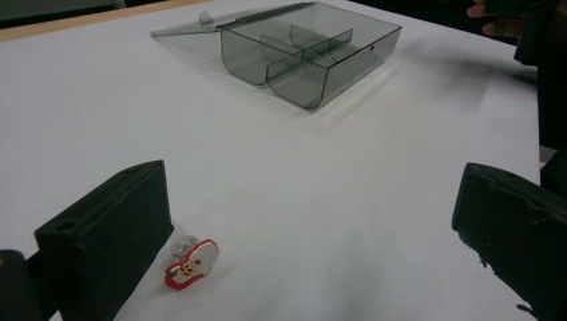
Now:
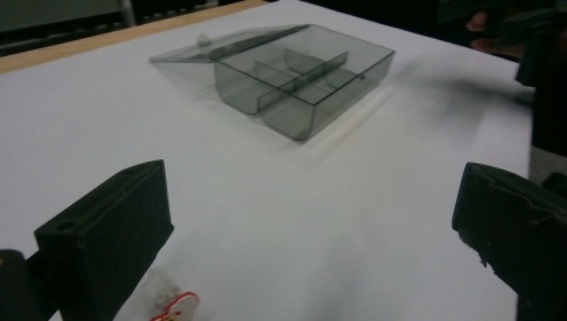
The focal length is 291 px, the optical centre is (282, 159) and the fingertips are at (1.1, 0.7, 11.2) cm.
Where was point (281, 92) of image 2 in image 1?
[292, 60]
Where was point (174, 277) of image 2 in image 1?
[191, 231]
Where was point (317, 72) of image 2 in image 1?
[324, 46]
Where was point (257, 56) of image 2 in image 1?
[263, 30]
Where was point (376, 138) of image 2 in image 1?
[386, 109]
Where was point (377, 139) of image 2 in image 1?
[387, 110]
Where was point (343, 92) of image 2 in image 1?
[354, 61]
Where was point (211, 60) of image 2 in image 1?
[218, 29]
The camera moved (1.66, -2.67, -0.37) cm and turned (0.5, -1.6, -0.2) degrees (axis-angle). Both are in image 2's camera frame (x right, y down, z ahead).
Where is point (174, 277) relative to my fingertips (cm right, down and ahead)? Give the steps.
In image 1: (191, 231)
Lens distortion: small
Without the rotation = (191, 231) rotated by (-0.5, 1.6, 0.2) degrees = (199, 233)
Shift in y = 233 − 277 = -44 px
Pixels from centre = 233 − 159 = 74 px
Depth = (focal length × move down − pixels from centre × move ahead) / shift = (291 × (-2.67) − 74 × (-0.37)) / (-44) = (-776.97 − (-27.38)) / (-44) = -749.59 / (-44) = 17.0 cm
Right of the camera = (x − centre x) × depth / focal length = (174 − 282) × 17.0 / 291 = -6.3 cm
Down from the camera = (y − centre y) × depth / focal length = (277 − 159) × 17.0 / 291 = 6.9 cm
Offset = (right, down, depth) − fingertips = (-6.3, 6.9, 17.0) − (1.1, 0.7, 11.2) = (-7.4, 6.2, 5.8) cm
Between the fingers? no
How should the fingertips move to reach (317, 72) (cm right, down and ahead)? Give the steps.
In image 1: (324, 46)
Lens distortion: small
Without the rotation = (324, 46) rotated by (-0.5, 1.6, 0.2) degrees = (333, 49)
Shift in y = 49 − 72 = -23 px
Pixels from centre = 49 − 159 = -110 px
Depth = (focal length × move down − pixels from centre × move ahead) / shift = (291 × (-2.67) − (-110) × (-0.37)) / (-23) = (-776.97 − 40.7) / (-23) = -817.67 / (-23) = 35.6 cm
Right of the camera = (x − centre x) × depth / focal length = (317 − 282) × 35.6 / 291 = 4.3 cm
Down from the camera = (y − centre y) × depth / focal length = (72 − 159) × 35.6 / 291 = -10.6 cm
Offset = (right, down, depth) − fingertips = (4.3, -10.6, 35.6) − (1.1, 0.7, 11.2) = (3.2, -11.3, 24.4) cm
Between the fingers? no
